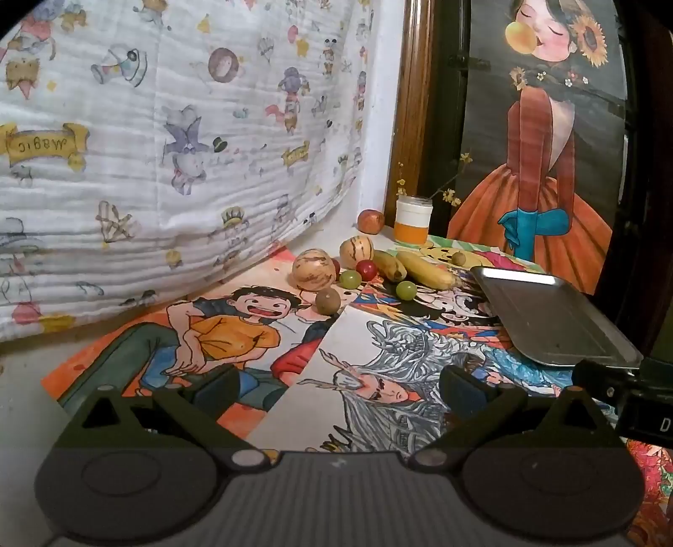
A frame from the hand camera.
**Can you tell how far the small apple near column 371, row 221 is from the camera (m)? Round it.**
About 0.72m

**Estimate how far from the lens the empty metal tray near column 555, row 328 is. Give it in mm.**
About 340mm

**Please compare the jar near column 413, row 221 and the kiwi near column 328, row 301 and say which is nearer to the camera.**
The kiwi

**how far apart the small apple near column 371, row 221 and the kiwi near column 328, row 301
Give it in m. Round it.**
About 0.45m

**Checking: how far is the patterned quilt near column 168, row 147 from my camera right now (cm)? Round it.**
About 20cm

